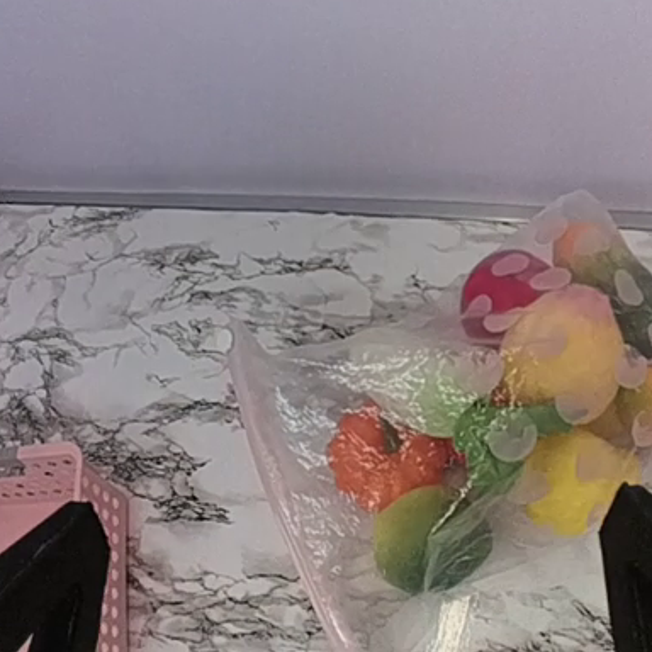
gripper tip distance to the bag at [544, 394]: 8.8 inches
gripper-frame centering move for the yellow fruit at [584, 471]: right by 5.2 inches, down by 6.2 inches
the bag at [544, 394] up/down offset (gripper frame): down by 4.5 inches
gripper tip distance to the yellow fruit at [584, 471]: 9.8 inches
